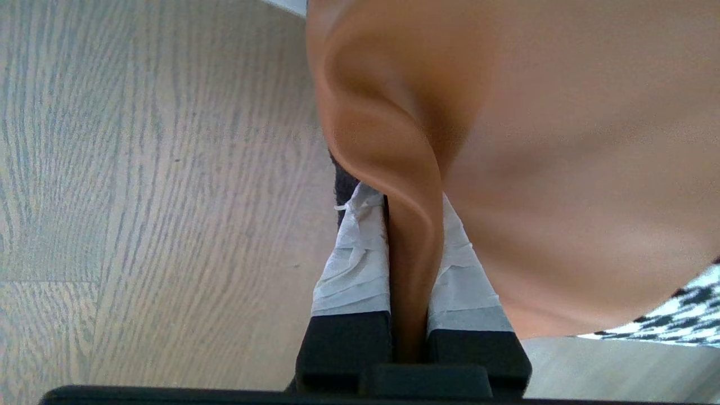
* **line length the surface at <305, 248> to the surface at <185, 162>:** 12.6 cm.
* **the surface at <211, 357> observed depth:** 34.3 cm.
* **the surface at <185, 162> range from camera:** 25.0 cm.
